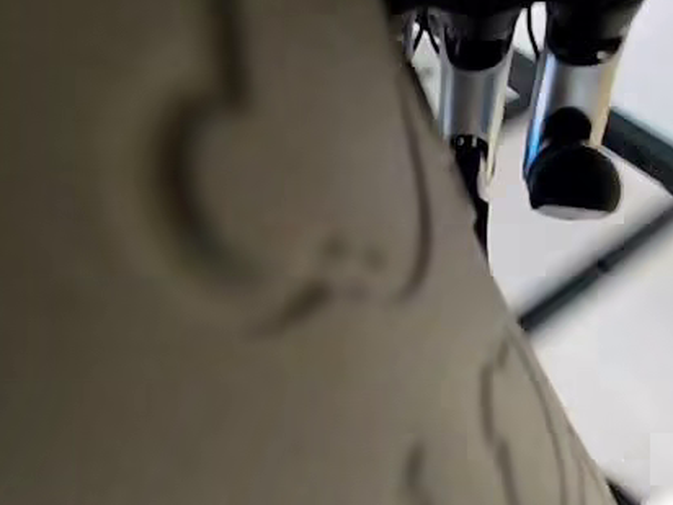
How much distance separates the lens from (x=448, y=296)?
2.07 inches

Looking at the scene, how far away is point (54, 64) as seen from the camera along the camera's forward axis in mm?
44

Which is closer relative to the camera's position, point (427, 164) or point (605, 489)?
point (427, 164)

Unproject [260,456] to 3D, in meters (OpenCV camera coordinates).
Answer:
(-0.005, 0.014, 0.036)

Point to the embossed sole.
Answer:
(193, 348)

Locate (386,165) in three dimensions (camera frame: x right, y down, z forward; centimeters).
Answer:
(0.5, -0.8, 4.8)

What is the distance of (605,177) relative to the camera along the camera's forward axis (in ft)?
0.378

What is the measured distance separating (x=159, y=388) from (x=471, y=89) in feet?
0.359

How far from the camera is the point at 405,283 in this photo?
0.155 feet

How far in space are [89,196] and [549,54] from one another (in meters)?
0.097

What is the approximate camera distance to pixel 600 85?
11.6 centimetres

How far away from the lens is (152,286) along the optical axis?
0.039 metres

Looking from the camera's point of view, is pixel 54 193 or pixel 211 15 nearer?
pixel 211 15

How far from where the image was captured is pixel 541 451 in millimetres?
61

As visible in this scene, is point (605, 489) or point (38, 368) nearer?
point (38, 368)

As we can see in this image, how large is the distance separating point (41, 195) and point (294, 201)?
0.113ft

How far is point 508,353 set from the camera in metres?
0.062
